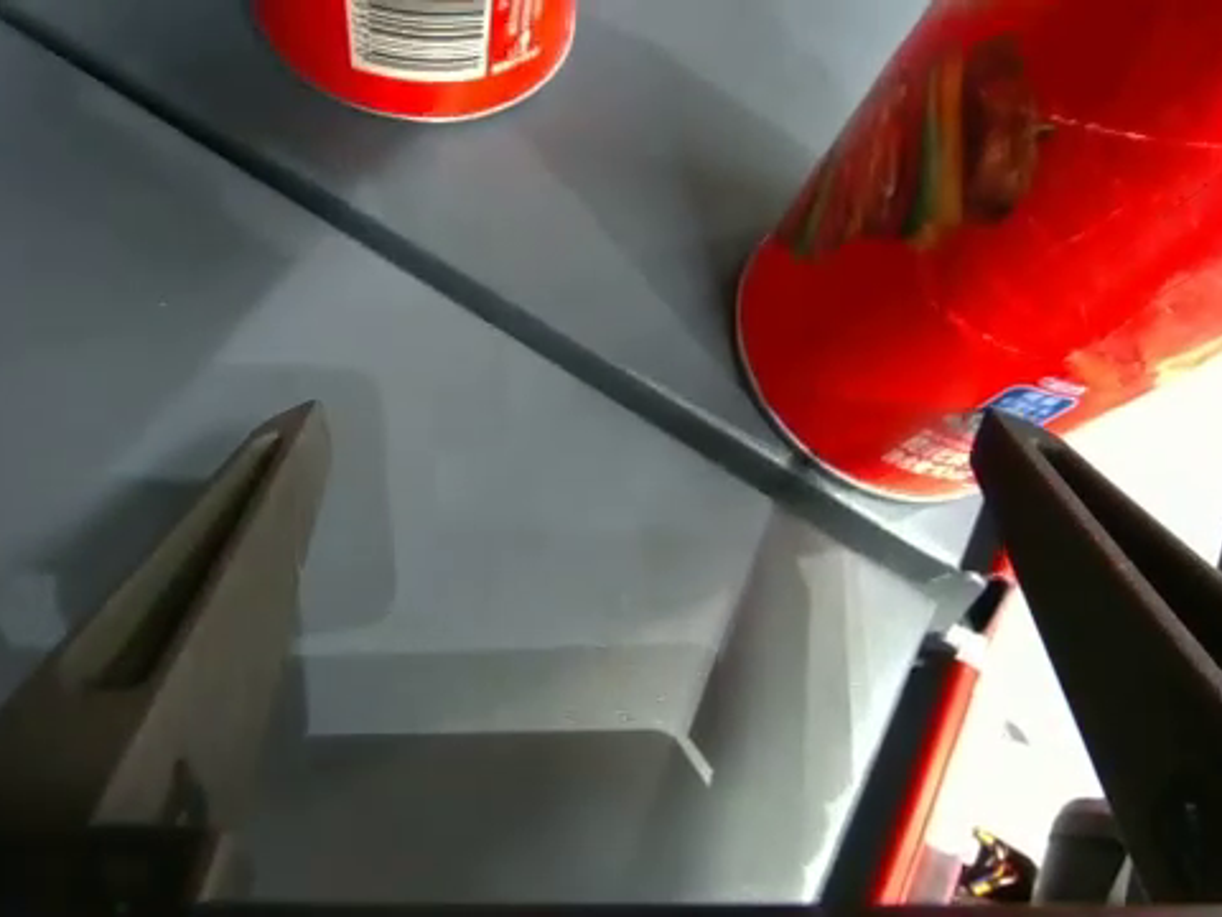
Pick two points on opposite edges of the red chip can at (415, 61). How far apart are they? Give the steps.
True size ≈ 5.5 cm
Edge pixels: (288, 61), (561, 61)
Apparent size = 561 - 288 = 273 px
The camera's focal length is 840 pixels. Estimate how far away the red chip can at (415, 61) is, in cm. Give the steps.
Depth = focal length * true size / apparent size = 840 * 5.5 / 273 = 16.9 cm
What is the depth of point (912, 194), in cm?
11.8
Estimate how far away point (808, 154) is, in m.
0.189
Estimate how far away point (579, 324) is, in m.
0.164
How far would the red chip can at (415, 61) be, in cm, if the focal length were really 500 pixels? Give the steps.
Depth = focal length * true size / apparent size = 500 * 5.5 / 273 = 10.1 cm
